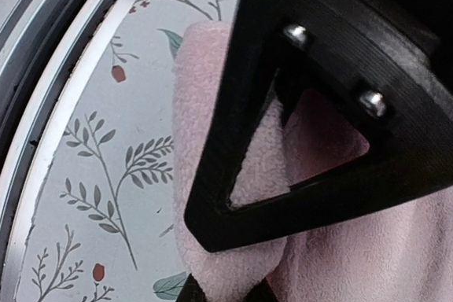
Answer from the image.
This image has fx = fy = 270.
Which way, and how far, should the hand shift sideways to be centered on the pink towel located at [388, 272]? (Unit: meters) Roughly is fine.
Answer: To be in line with the pink towel located at [388, 272], the fingertips should slide 0.08 metres to the right.
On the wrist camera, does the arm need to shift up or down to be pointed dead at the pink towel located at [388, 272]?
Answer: To be aimed dead at the pink towel located at [388, 272], I should move in my camera view down.
